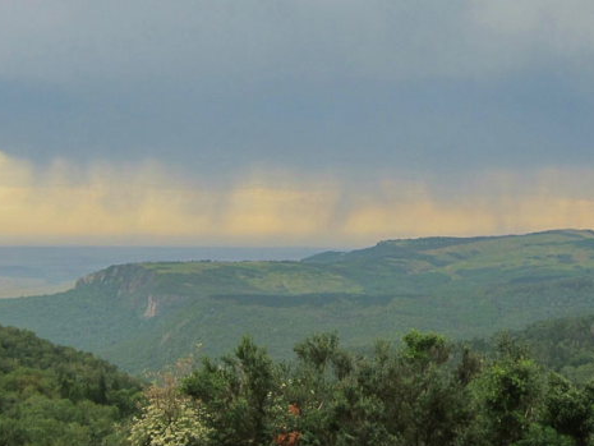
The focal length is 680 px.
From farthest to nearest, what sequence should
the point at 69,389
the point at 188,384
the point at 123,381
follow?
the point at 123,381 > the point at 69,389 > the point at 188,384

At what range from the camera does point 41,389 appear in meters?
58.8

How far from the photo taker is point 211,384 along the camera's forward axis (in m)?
22.3

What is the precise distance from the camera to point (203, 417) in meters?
22.7

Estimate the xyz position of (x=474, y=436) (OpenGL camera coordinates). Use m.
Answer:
(5.48, -6.57, -20.77)

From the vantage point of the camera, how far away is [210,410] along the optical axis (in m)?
21.9

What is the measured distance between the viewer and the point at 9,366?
2551 inches

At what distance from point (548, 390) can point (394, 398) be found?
467cm

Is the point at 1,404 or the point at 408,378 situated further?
the point at 1,404

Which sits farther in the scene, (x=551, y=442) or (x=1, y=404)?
(x=1, y=404)

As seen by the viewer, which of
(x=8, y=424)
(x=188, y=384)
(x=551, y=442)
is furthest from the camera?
(x=8, y=424)

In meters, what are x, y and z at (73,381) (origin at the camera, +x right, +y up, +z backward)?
(-20.61, -14.71, -64.29)

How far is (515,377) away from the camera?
1956cm

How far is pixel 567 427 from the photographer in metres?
19.8

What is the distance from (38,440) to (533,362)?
78.9 ft

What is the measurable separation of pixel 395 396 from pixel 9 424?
61.9 ft

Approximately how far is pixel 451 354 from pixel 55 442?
68.2ft

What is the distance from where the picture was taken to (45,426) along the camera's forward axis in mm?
39448

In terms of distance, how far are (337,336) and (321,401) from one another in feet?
9.47

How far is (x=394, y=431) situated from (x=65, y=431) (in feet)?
84.4

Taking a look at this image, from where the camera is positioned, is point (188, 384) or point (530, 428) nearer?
point (530, 428)

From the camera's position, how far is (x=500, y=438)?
65.7ft

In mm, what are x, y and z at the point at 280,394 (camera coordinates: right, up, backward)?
(-526, -5686, -22678)
